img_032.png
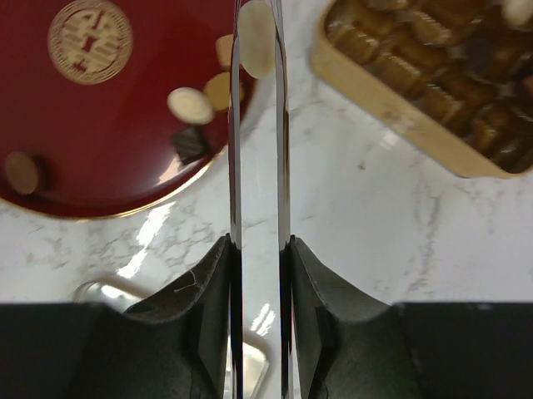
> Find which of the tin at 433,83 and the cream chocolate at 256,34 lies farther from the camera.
the tin
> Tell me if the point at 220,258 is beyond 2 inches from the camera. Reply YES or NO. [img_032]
YES
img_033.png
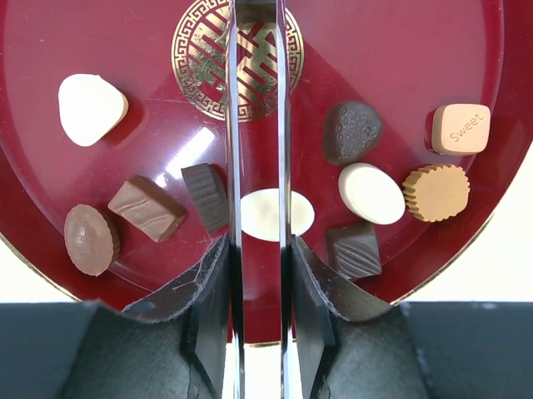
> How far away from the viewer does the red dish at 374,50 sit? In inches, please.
6.8 inches
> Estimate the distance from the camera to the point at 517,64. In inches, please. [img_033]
6.4 inches
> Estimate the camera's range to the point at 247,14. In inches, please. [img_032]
6.9 inches
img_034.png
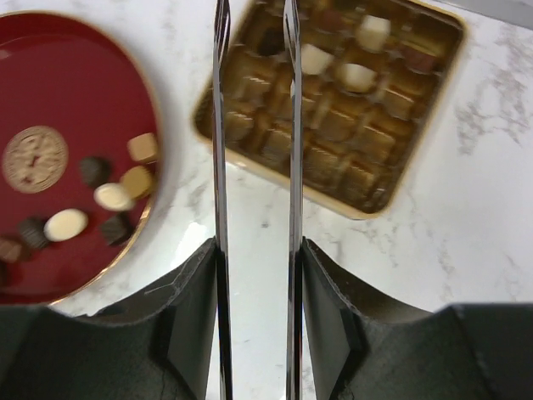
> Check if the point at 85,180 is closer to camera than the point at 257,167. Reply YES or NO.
NO
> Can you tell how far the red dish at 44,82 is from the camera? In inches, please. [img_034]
14.0 inches
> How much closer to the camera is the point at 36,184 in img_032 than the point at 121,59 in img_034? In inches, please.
3.1 inches
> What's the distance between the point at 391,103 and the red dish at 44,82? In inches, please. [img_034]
14.3 inches
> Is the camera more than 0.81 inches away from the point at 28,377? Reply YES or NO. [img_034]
YES
